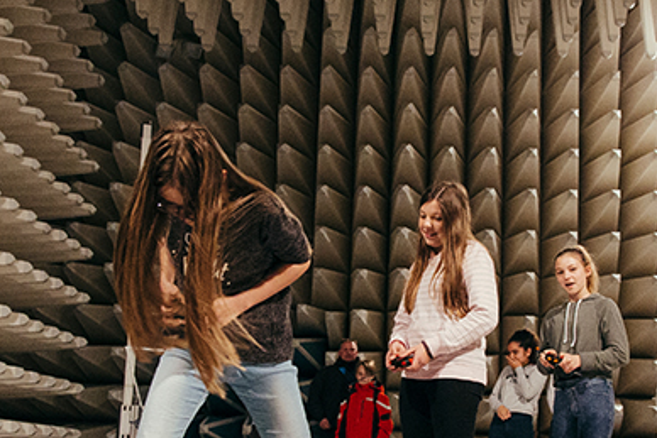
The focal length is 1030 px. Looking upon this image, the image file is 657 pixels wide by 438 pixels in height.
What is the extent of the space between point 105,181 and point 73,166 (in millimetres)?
798

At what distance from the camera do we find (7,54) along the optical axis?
828 centimetres

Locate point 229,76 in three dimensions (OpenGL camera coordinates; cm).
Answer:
(-94, 137, -1023)

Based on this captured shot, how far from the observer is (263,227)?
2513 mm

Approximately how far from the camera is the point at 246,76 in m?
9.89

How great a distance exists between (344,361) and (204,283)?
17.7 feet

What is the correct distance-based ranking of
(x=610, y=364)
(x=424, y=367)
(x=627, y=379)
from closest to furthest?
(x=424, y=367)
(x=610, y=364)
(x=627, y=379)

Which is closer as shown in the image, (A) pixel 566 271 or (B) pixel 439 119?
(A) pixel 566 271

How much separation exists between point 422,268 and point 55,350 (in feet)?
21.3

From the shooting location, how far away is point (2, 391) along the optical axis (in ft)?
26.0

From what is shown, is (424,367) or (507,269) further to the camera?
(507,269)

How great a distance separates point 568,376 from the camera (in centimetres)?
397

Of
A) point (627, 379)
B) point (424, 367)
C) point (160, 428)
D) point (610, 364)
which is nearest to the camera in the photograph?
point (160, 428)

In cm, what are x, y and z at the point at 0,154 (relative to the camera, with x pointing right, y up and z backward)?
(-231, 45, -769)

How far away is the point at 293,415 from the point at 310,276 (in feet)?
23.2

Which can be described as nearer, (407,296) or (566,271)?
(407,296)

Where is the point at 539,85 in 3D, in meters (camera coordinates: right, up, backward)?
(1.99, 1.26, -9.61)

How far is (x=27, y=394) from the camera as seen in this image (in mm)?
8262

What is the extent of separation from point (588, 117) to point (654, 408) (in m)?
2.79

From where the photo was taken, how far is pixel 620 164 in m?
9.31

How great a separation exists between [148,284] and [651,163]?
287 inches

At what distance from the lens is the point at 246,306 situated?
244 centimetres

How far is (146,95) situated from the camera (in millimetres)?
10006
